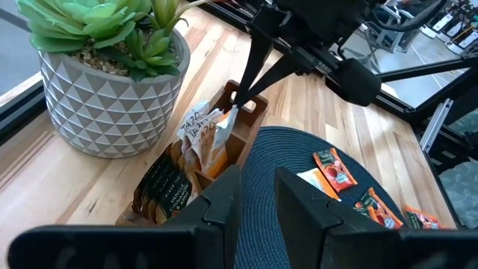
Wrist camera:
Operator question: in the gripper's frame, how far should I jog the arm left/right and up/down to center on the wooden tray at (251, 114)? You'd move 0.2 inches right and 1.7 inches down.
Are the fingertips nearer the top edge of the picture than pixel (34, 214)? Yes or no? Yes.
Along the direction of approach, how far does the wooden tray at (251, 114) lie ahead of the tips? 10.8 inches in the pointing direction.
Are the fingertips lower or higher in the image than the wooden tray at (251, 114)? In the image, the fingertips appear lower than the wooden tray at (251, 114).
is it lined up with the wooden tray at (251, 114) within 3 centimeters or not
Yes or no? No
